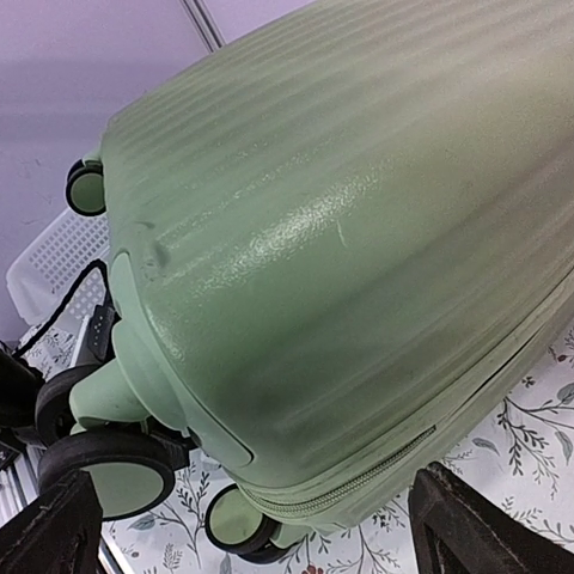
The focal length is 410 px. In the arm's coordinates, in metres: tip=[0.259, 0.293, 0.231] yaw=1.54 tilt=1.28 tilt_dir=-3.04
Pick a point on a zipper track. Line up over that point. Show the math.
Zipper track: at (299, 508)
Where the gripper would land: (385, 562)
Offset right in the picture ≈ -0.020 m
Offset up in the picture ≈ 0.020 m
Picture right, in the arm's axes = (cos(yaw), sin(yaw)) = (cos(1.54), sin(1.54)) = (0.031, 1.000)
Picture up, in the arm's axes = (-sin(yaw), cos(yaw)) = (-1.000, 0.031)
Move = offset right × picture right + offset up × picture up = -0.020 × (0.031, 1.000) + 0.020 × (-1.000, 0.031) = (-0.021, -0.019) m
Goal = tip + move = (0.259, 0.293) + (-0.021, -0.019) = (0.238, 0.274) m
Length of the move = √((-0.021)² + (-0.019)²) = 0.028 m
Lined up already (within 0.02 m)? 0.028 ≥ 0.02, so no
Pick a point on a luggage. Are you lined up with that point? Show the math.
Luggage: at (368, 206)
Where the gripper would land: (385, 562)
Offset right in the picture ≈ 0.049 m (measured parallel to the ground, though from here the point appears left of the landing spot)
Offset up in the picture ≈ 0.069 m
Picture right, in the arm's axes = (cos(yaw), sin(yaw)) = (cos(1.54), sin(1.54)) = (0.031, 1.000)
Picture up, in the arm's axes = (-sin(yaw), cos(yaw)) = (-1.000, 0.031)
Move = offset right × picture right + offset up × picture up = 0.049 × (0.031, 1.000) + 0.069 × (-1.000, 0.031) = (-0.067, 0.051) m
Goal = tip + move = (0.259, 0.293) + (-0.067, 0.051) = (0.192, 0.344) m
Length of the move = √((-0.067)² + 0.051²) = 0.084 m
Lined up (within 0.02 m)? 0.084 ≥ 0.02, so no
